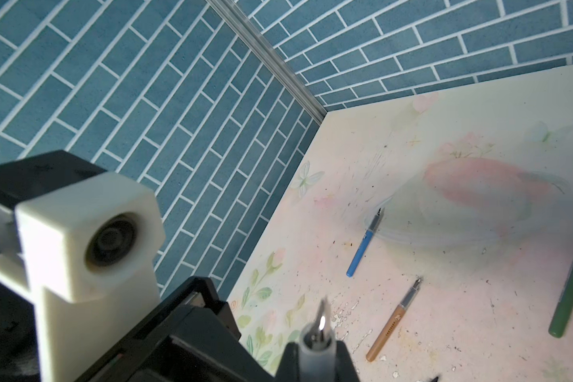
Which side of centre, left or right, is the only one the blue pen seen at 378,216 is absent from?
left
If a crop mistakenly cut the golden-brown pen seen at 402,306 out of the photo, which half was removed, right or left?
right
